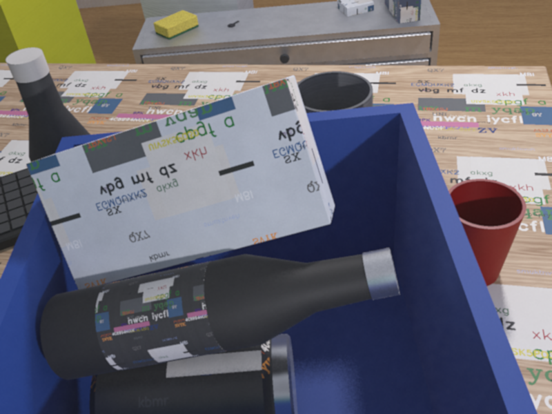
What is the true 3D distance from the cup at pixel x=488, y=211 to the bottle at pixel x=201, y=309?
31.8 centimeters
Depth estimate for the box at pixel x=186, y=185, please.
38.7 centimeters
Range to the cup at pixel x=488, y=211?
55.6 centimeters
What is the depth value of the bottle at pixel x=201, y=309?
36.4 centimeters
Farther one, the point at x=168, y=382 or the point at x=32, y=78?
The point at x=32, y=78
does the point at x=392, y=14 exceed 100 centimeters in distance from the camera
Yep
